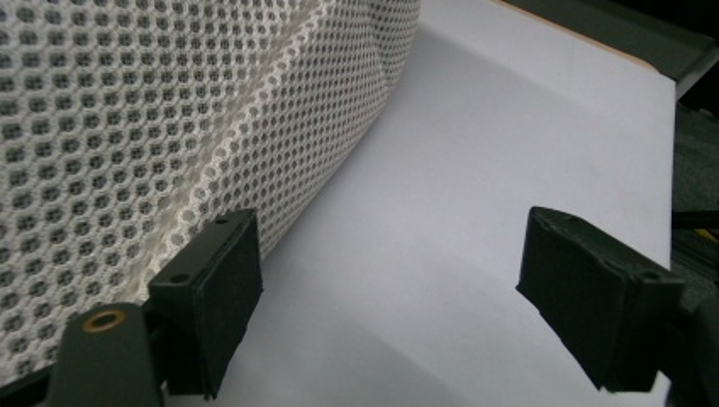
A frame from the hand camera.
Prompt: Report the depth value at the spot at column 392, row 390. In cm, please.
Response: Depth: 15.8cm.

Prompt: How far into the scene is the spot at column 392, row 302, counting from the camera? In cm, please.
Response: Depth: 18.2cm.

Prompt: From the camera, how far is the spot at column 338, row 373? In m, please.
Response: Its depth is about 0.158m.

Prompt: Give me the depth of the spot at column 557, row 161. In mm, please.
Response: Looks like 263mm.

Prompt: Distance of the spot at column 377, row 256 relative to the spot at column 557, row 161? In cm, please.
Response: It's about 15.9cm.

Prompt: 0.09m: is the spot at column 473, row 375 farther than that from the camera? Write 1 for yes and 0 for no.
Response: 1

